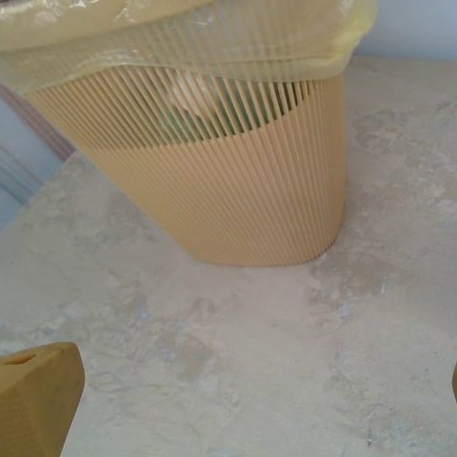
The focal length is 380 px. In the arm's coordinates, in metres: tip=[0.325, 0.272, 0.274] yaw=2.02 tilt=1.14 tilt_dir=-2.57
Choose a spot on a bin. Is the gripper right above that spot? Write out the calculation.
Bin: at (230, 190)
Going straight down, the gripper lands: below the image
Gap right in the image ≈ -0.062 m
Gap up in the image ≈ 0.173 m
Image right, in the arm's axes = (cos(yaw), sin(yaw)) = (cos(2.02), sin(2.02)) = (-0.434, 0.901)
Image up, in the arm's axes = (-sin(yaw), cos(yaw)) = (-0.901, -0.434)
Move = gap right · image right + gap up · image up = -0.062 · (-0.434, 0.901) + 0.173 · (-0.901, -0.434) = (-0.129, -0.131) m
Goal = tip + move = (0.325, 0.272) + (-0.129, -0.131) = (0.196, 0.141) m
Length of the move = √((-0.129)² + (-0.131)²) = 0.184 m
Lined up (within 0.02 m)? 0.184 ≥ 0.02, so no
